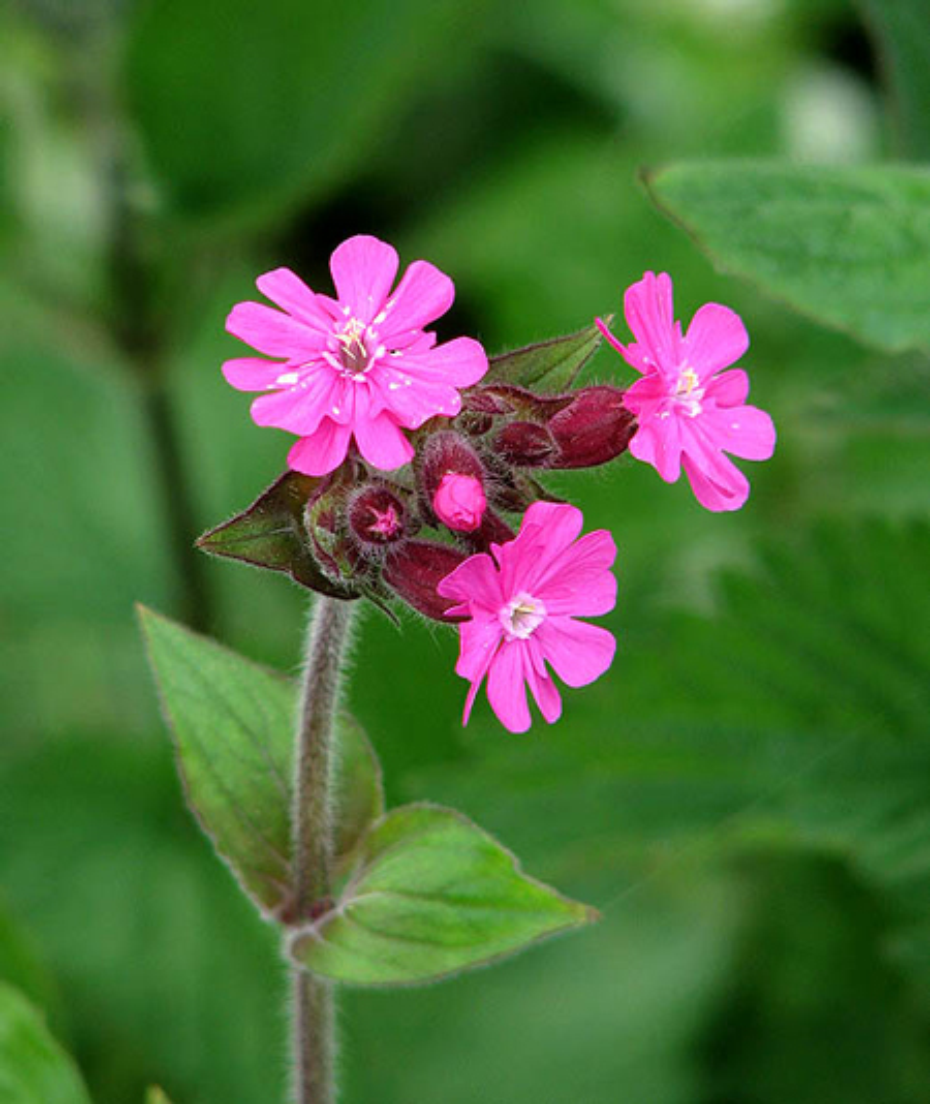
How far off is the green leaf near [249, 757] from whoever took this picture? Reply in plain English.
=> That's 21.8cm.
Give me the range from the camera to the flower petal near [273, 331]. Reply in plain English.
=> It's 18.7cm away.
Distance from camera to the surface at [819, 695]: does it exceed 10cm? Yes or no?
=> Yes
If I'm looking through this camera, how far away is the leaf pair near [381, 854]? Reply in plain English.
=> 21.0cm.
